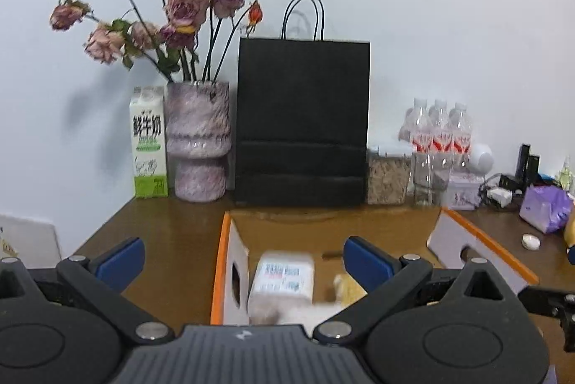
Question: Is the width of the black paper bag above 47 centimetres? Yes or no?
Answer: No

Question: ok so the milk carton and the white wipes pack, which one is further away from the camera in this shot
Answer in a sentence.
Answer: Of the pair the milk carton and the white wipes pack, the one farther out is the milk carton.

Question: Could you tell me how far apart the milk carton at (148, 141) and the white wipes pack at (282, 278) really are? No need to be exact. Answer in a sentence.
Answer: distance from the milk carton to the white wipes pack is roughly 44 centimetres

